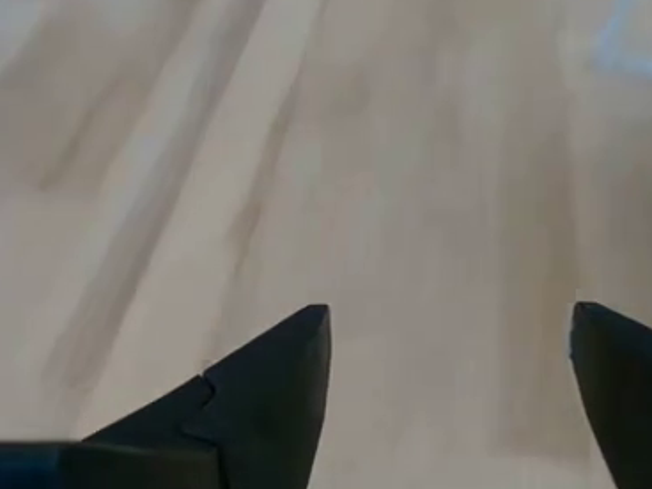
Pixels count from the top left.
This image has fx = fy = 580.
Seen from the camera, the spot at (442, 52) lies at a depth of 42.1cm.
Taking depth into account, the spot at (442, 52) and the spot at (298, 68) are 11.0cm apart.
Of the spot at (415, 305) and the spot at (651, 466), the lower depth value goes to the spot at (651, 466).
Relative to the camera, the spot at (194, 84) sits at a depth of 39.1cm.
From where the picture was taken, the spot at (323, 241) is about 32.4cm away.
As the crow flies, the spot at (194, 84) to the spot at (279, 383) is 34.9cm.
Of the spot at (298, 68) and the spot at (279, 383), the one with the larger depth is the spot at (298, 68).
